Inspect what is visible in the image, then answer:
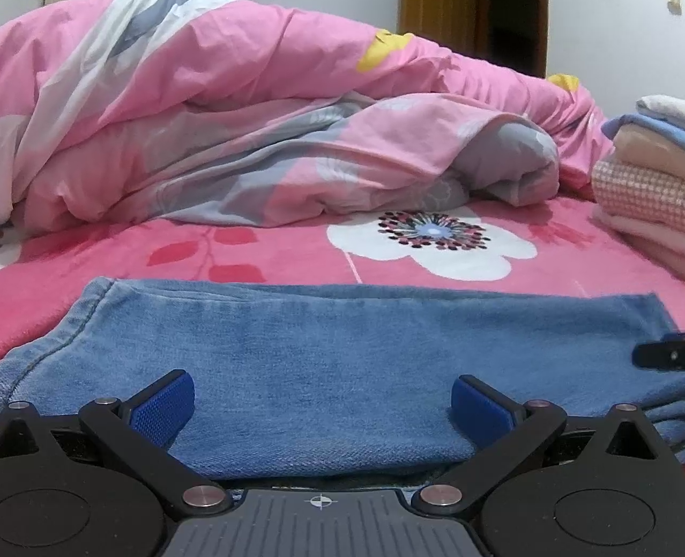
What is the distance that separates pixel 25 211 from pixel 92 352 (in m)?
0.308

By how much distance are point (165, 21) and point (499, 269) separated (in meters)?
0.425

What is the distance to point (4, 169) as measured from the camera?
27.5 centimetres

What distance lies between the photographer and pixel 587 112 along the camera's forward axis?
2.307 feet

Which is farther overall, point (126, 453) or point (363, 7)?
point (363, 7)

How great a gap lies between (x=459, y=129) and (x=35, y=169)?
1.595ft

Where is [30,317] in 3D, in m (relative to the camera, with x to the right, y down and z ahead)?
(-0.217, 0.027, 0.218)

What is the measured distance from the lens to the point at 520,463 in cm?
6.6

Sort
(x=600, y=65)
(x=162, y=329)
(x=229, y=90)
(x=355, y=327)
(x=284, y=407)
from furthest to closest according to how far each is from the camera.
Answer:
1. (x=600, y=65)
2. (x=229, y=90)
3. (x=355, y=327)
4. (x=162, y=329)
5. (x=284, y=407)

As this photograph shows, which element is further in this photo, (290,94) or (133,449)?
(290,94)

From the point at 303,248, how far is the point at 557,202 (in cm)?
53.5

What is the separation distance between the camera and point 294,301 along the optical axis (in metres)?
0.221

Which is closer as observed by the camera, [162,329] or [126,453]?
[126,453]

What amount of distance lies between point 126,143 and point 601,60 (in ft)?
6.490

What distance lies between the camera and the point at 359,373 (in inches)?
7.11

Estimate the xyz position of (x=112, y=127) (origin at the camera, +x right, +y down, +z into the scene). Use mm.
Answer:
(-232, -156, 341)

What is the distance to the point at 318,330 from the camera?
20.4 cm

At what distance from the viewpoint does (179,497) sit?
0.055 metres

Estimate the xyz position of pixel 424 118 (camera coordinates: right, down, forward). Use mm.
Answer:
(104, -200, 471)

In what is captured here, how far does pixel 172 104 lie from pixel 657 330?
1.622ft

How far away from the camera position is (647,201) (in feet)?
1.470

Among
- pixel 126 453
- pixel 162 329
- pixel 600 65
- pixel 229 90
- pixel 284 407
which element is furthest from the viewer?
pixel 600 65

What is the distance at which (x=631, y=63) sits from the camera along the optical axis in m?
1.217
